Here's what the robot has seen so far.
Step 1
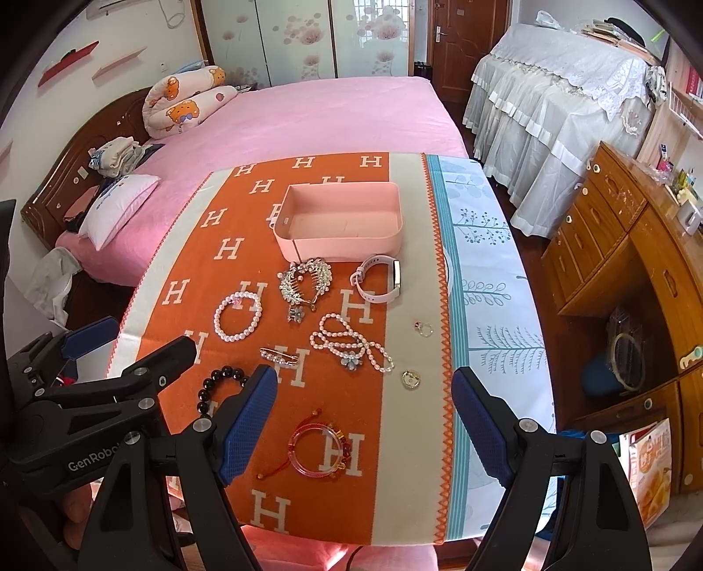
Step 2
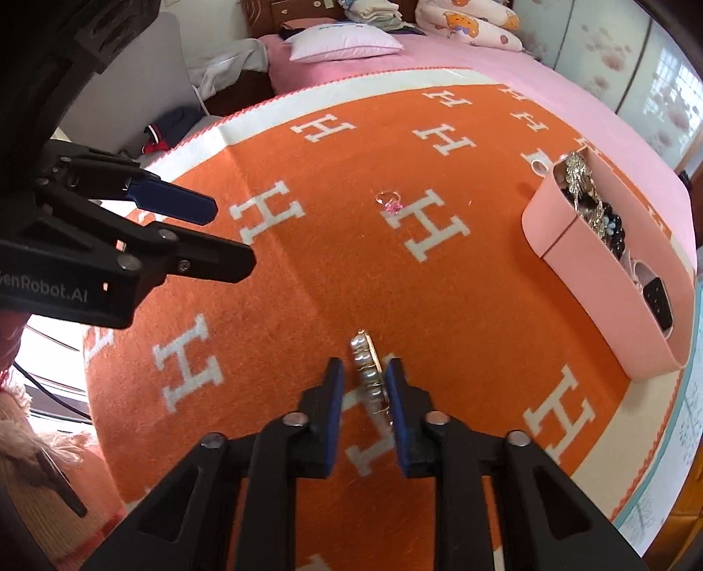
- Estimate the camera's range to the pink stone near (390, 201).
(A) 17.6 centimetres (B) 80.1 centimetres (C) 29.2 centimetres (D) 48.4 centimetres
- (A) 17.6 centimetres
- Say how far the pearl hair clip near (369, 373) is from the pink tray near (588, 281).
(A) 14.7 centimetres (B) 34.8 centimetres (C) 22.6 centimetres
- (A) 14.7 centimetres
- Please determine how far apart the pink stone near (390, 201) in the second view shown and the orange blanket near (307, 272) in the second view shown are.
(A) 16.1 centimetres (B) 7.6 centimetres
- (B) 7.6 centimetres
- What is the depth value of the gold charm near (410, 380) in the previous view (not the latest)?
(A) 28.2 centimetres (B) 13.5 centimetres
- (A) 28.2 centimetres
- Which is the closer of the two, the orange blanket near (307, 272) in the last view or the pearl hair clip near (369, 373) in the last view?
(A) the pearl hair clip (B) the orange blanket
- (A) the pearl hair clip
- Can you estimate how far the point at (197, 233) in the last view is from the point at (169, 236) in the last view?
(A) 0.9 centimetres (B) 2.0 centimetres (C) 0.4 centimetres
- (B) 2.0 centimetres
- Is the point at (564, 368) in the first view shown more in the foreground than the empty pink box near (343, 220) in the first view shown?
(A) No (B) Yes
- (A) No
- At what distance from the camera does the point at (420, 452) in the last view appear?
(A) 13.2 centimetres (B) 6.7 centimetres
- (B) 6.7 centimetres
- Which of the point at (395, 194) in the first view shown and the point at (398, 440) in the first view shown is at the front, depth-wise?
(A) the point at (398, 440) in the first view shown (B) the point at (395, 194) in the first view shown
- (A) the point at (398, 440) in the first view shown
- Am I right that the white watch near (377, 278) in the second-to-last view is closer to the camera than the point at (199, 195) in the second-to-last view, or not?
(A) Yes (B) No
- (A) Yes
